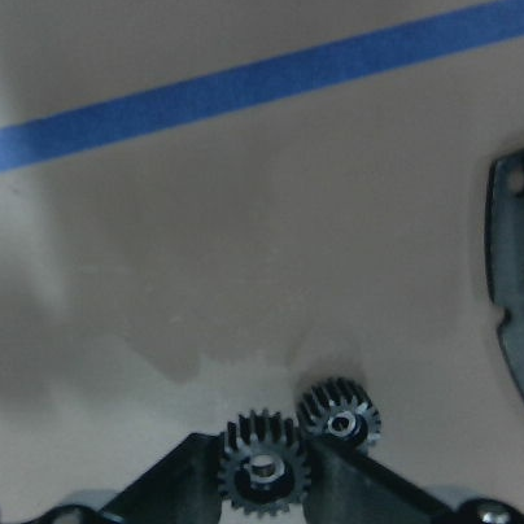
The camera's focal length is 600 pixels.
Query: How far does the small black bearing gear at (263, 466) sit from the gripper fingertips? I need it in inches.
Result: 0.8 in
